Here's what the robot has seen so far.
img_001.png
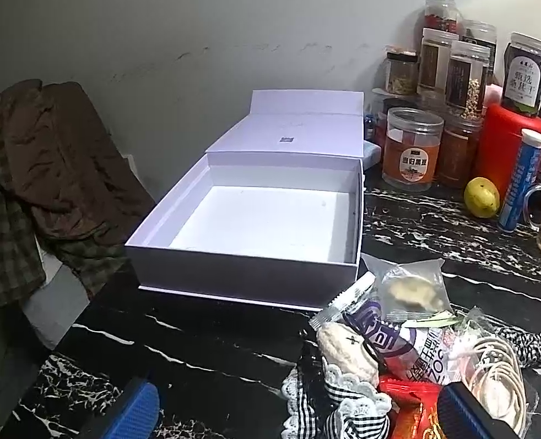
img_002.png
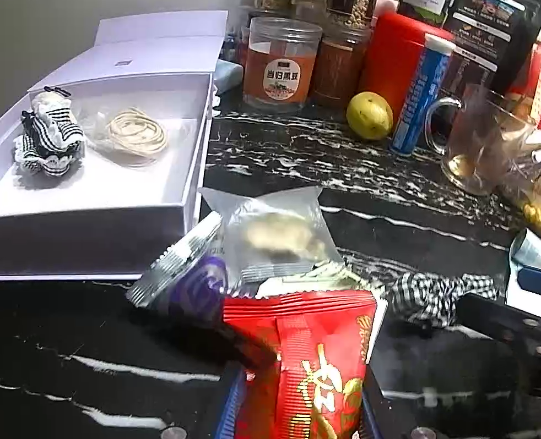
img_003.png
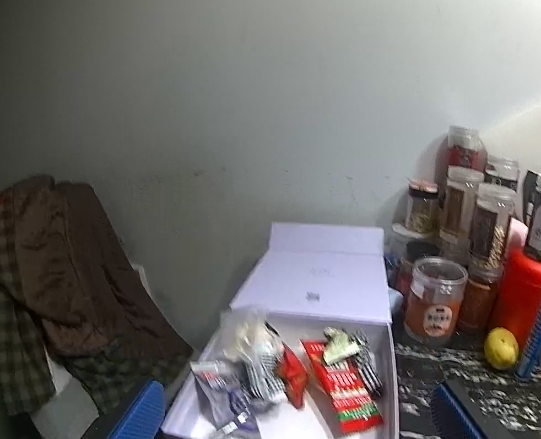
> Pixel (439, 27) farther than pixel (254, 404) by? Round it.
16 cm.
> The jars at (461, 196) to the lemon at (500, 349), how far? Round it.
They're about 23 cm apart.
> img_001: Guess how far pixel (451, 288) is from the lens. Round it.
That's 31 cm.
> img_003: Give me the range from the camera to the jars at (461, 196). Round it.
About 46 cm from the camera.
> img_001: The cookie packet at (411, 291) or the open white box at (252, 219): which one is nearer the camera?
The cookie packet is nearer.
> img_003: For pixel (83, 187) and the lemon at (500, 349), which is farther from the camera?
Pixel (83, 187) is farther.
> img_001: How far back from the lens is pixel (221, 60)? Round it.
71 cm or so.
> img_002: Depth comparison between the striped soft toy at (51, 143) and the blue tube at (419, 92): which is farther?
The blue tube sits farther back.
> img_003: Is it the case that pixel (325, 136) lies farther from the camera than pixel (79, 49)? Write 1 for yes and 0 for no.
0
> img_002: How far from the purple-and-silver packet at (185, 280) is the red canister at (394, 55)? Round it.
roughly 35 cm
